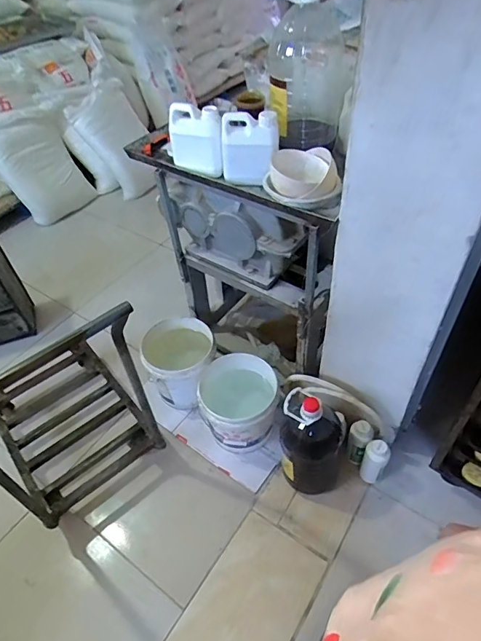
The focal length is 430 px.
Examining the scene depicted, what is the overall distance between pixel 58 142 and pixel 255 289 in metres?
1.696

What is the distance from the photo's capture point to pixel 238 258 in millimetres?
1331

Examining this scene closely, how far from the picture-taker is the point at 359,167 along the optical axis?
33.29 inches

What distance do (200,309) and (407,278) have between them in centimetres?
84.2

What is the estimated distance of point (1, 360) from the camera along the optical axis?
1.953 meters

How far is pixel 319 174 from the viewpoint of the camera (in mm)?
1038

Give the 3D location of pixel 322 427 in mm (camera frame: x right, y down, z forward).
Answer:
(234, 308, 1228)

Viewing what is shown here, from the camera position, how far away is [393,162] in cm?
81.6

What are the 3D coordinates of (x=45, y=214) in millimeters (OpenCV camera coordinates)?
(-1111, -604, 2450)

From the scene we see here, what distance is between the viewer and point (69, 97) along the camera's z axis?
2.360 meters

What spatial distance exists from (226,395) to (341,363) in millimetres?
486

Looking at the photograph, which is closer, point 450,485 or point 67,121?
point 450,485

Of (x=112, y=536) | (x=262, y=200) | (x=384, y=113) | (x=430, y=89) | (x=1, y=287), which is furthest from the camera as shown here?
(x=1, y=287)

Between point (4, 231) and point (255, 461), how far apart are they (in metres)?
1.972

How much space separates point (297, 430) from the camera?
1.222 meters

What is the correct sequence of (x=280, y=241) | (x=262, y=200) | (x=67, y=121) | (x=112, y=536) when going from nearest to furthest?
(x=262, y=200) < (x=280, y=241) < (x=112, y=536) < (x=67, y=121)

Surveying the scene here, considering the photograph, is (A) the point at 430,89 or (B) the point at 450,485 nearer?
(A) the point at 430,89

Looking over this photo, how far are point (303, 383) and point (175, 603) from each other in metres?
0.733

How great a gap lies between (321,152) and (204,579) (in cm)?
122.1

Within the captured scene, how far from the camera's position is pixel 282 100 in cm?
104.2

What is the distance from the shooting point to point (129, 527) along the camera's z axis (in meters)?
1.375

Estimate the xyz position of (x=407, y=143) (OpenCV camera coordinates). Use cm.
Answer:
(30.6, -32.3, 78.1)

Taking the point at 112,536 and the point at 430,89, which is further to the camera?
the point at 112,536
